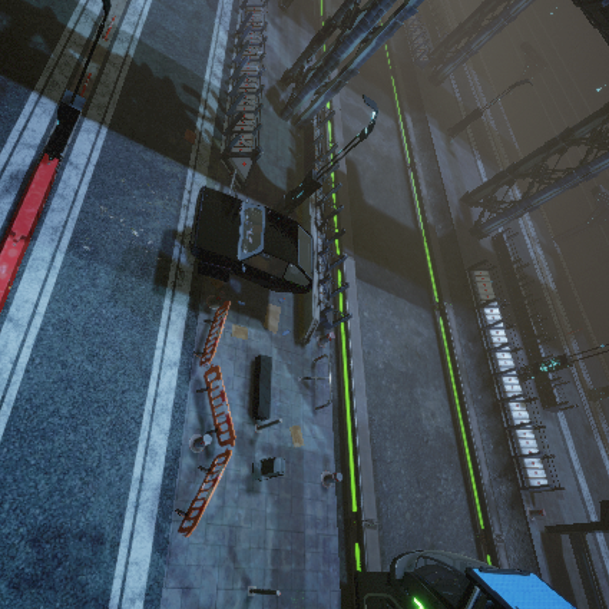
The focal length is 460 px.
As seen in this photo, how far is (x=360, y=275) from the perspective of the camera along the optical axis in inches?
821

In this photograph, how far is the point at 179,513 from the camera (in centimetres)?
1070

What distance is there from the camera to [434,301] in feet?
77.4

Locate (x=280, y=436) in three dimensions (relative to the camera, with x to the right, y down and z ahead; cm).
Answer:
(-74, 369, 1333)

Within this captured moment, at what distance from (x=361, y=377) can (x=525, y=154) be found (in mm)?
35113

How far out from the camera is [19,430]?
923cm

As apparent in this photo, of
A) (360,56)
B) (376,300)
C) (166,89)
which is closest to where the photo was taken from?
(166,89)

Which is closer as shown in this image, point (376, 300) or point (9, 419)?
point (9, 419)

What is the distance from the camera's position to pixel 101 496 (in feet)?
32.1

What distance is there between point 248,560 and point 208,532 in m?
1.26

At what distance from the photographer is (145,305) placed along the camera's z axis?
39.8ft

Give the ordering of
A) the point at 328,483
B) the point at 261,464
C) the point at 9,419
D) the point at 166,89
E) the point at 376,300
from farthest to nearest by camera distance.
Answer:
the point at 376,300 → the point at 166,89 → the point at 328,483 → the point at 261,464 → the point at 9,419

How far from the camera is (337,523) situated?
47.7ft

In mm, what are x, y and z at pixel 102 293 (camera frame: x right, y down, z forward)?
(-5231, -321, 11487)

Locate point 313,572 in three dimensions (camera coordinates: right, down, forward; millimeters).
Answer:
(168, 6814, 12368)

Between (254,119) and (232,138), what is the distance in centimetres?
137

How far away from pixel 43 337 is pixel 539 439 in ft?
70.8

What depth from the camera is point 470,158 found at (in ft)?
110

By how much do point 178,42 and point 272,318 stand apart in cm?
1212

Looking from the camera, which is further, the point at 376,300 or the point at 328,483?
the point at 376,300

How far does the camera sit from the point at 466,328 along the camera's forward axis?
77.8 feet

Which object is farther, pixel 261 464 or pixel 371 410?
pixel 371 410

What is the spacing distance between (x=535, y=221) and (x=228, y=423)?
108 ft
